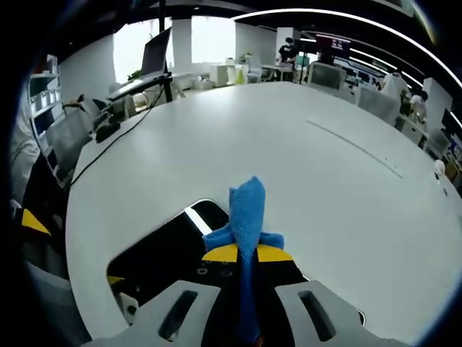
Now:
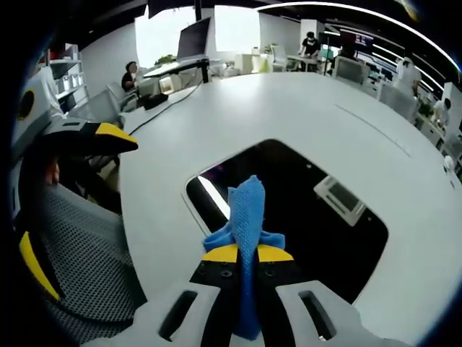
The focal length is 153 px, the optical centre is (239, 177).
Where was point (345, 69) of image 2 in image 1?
[320, 75]
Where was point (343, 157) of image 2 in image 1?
[316, 213]
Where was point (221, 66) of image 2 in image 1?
[196, 79]
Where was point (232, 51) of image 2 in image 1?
[207, 63]
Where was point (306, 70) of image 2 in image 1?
[281, 79]
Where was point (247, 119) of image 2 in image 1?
[187, 161]
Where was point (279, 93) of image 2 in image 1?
[239, 113]
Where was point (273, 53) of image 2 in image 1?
[248, 63]
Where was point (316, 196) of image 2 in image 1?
hidden
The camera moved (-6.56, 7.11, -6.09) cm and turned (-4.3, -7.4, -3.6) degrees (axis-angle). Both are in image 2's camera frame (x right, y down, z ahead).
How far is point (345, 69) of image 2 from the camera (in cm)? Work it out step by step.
Match in image 1: (320, 75)
Lens distortion: too large to triangulate
Depth: about 124.1 cm
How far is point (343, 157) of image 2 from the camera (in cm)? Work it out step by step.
Match in image 1: (316, 213)
Lens distortion: too large to triangulate
Depth: about 21.2 cm
